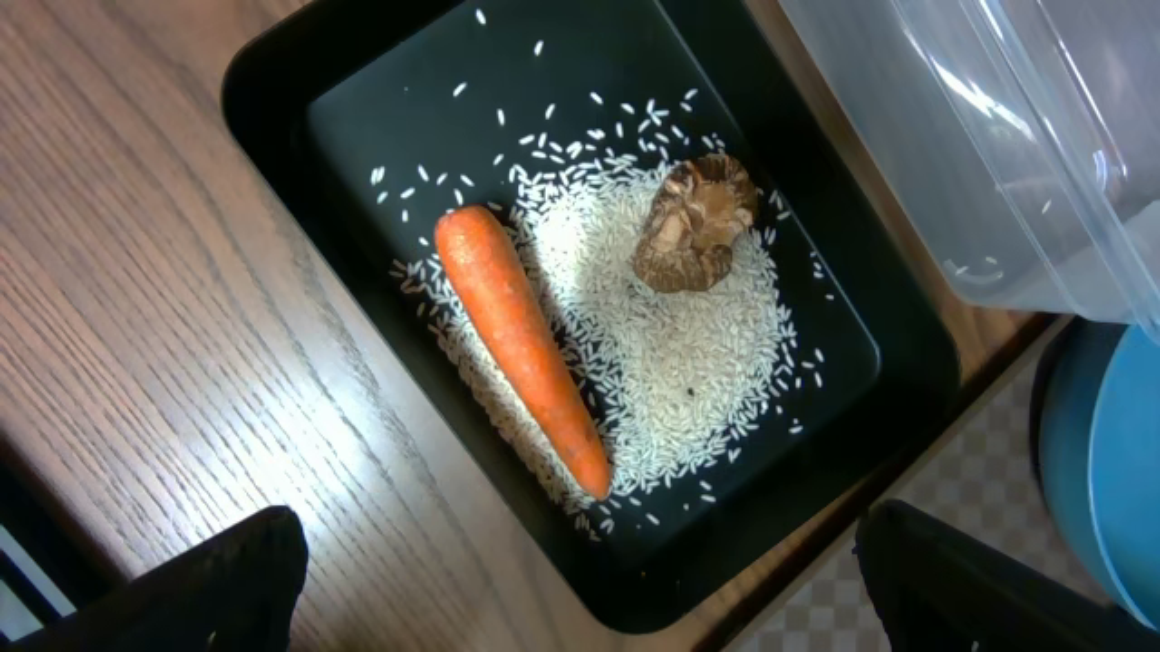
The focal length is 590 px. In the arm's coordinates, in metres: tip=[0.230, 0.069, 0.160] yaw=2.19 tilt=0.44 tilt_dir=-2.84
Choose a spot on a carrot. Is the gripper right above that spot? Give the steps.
Carrot: pixel (477, 252)
Going straight down, the gripper lands at: (530, 395)
Error right in the image ≈ -0.020 m
Error up in the image ≈ 0.056 m
Image right, in the arm's axes = (cos(yaw), sin(yaw)) = (cos(2.19), sin(2.19)) = (-0.580, 0.814)
Image up, in the arm's axes = (-sin(yaw), cos(yaw)) = (-0.814, -0.580)
Move = error right · image right + error up · image up = -0.020 · (-0.580, 0.814) + 0.056 · (-0.814, -0.580) = (-0.034, -0.049) m
Goal = tip + move = (0.230, 0.069) + (-0.034, -0.049) = (0.196, 0.020) m
Length of the move = √((-0.034)² + (-0.049)²) = 0.060 m
Lined up (within 0.02 m)? 0.060 ≥ 0.02, so no
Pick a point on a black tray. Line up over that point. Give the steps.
Black tray: pixel (339, 105)
Going straight down, the gripper lands at: (530, 395)
Error right in the image ≈ -0.079 m
Error up in the image ≈ 0.119 m
Image right, in the arm's axes = (cos(yaw), sin(yaw)) = (cos(2.19), sin(2.19)) = (-0.580, 0.814)
Image up, in the arm's axes = (-sin(yaw), cos(yaw)) = (-0.814, -0.580)
Move = error right · image right + error up · image up = -0.079 · (-0.580, 0.814) + 0.119 · (-0.814, -0.580) = (-0.051, -0.133) m
Goal = tip + move = (0.230, 0.069) + (-0.051, -0.133) = (0.179, -0.064) m
Length of the move = √((-0.051)² + (-0.133)²) = 0.142 m
Already lined up (within 0.02 m)? 0.142 ≥ 0.02, so no
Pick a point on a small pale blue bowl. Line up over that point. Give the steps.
Small pale blue bowl: pixel (1101, 399)
Going straight down, the gripper lands at: (530, 395)
Error right in the image ≈ 0.241 m
Error up in the image ≈ -0.003 m
Image right, in the arm's axes = (cos(yaw), sin(yaw)) = (cos(2.19), sin(2.19)) = (-0.580, 0.814)
Image up, in the arm's axes = (-sin(yaw), cos(yaw)) = (-0.814, -0.580)
Move = error right · image right + error up · image up = 0.241 · (-0.580, 0.814) + (-0.003) · (-0.814, -0.580) = (-0.137, 0.198) m
Goal = tip + move = (0.230, 0.069) + (-0.137, 0.198) = (0.093, 0.267) m
Length of the move = √((-0.137)² + 0.198²) = 0.241 m
Already lined up (within 0.02 m)? 0.241 ≥ 0.02, so no
